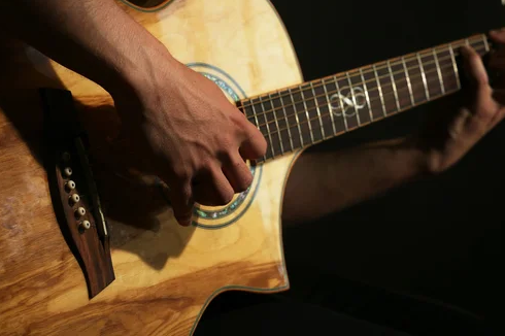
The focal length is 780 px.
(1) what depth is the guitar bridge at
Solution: About 683mm from the camera.
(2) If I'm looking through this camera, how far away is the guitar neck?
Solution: The depth is 883mm.
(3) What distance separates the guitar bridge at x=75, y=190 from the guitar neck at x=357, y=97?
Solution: Looks like 342mm.
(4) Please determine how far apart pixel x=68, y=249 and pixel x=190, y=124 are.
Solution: Approximately 152mm.
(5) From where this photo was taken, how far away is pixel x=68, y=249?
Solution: Pixel x=68, y=249 sits about 678mm away.
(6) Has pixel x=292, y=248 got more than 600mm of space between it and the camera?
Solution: yes
